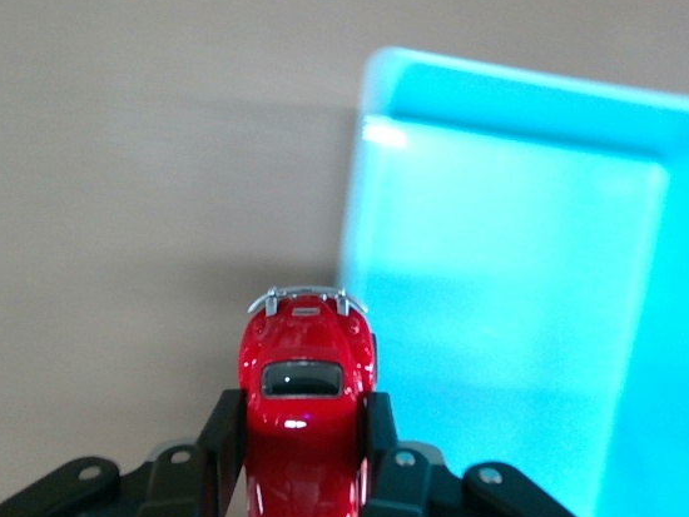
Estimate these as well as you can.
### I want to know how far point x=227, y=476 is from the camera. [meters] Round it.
Around 0.13m.

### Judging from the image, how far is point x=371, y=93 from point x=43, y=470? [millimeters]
Straight line: 361mm.

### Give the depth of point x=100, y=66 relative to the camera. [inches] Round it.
Somewhere near 13in.

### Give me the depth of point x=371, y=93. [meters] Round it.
That's 0.34m.

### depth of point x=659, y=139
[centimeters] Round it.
Roughly 31cm.

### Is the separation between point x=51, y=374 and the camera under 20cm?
no

